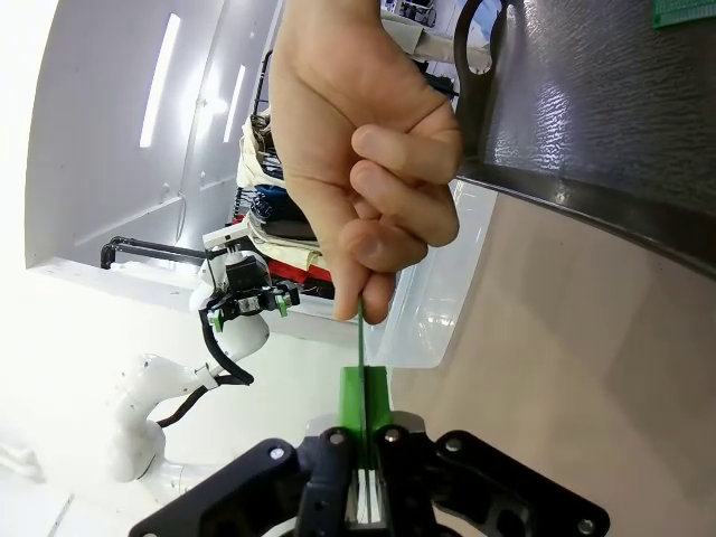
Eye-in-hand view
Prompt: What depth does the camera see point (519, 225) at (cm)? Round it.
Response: 43

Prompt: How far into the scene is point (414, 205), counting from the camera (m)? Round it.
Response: 0.19

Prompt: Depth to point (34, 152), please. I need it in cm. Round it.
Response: 148

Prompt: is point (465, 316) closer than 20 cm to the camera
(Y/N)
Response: N

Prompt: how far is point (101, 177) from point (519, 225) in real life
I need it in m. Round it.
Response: 2.69

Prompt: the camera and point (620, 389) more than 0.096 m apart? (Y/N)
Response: Y

